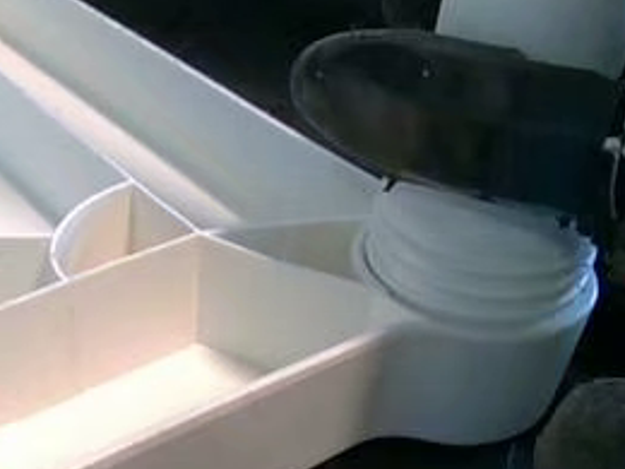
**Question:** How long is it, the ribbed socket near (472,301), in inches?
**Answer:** It's about 1.8 in long.

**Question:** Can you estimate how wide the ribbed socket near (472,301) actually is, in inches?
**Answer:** 0.9 in or so.

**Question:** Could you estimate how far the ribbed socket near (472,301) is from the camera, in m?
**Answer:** Estimated at 0.186 m.

